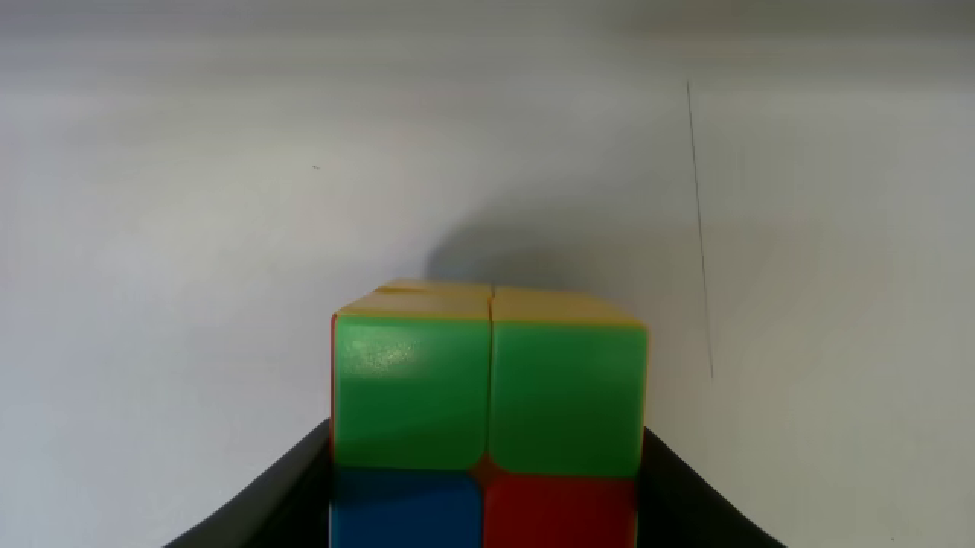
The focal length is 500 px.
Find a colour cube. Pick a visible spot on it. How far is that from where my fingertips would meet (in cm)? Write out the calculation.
Where the fingertips would meet: at (486, 432), depth ≈ 9.9 cm
Colour cube: at (489, 375), depth ≈ 7.6 cm
Forward = object depth − fingertip depth = 7.6 − 9.9 = -2.3 cm
Right of the fingertips ≈ 0.0 cm
Down from the fingertips ≈ -1.6 cm
Distance = √(forward² + right² + down²) = √((-2.3)² + 0.0² + (-1.6)²) = 2.8 cm
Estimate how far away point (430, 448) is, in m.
0.08
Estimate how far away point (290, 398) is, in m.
0.14
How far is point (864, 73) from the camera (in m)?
0.17
